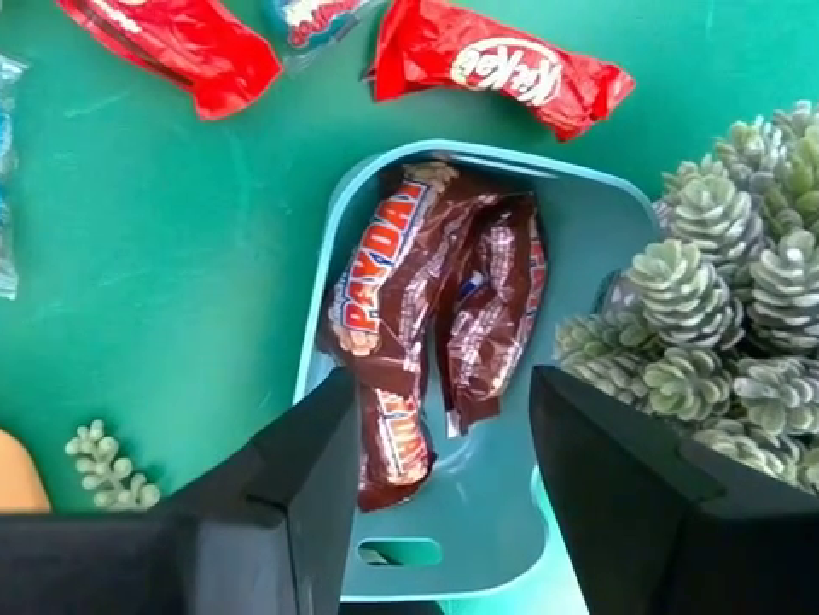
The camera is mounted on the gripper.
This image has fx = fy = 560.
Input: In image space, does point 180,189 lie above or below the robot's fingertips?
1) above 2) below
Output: 1
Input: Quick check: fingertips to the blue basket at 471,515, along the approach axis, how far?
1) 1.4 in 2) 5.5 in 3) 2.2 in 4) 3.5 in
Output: 4
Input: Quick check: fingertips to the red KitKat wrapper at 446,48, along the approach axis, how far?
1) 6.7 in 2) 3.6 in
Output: 2
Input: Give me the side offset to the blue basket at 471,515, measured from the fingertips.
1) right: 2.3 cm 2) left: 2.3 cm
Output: 1
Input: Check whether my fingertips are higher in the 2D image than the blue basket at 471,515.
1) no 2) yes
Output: 2
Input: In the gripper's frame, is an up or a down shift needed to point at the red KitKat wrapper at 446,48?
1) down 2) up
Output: 2
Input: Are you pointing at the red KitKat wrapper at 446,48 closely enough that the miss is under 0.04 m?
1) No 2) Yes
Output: 1
